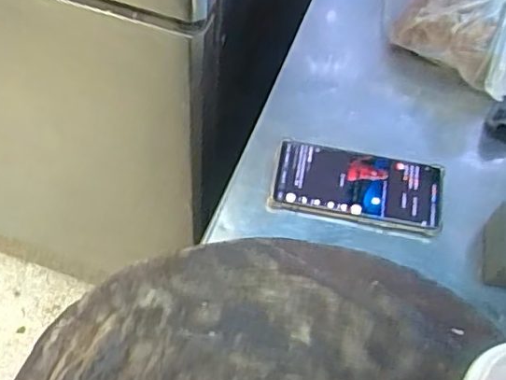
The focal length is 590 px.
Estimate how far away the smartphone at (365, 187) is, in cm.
58.3
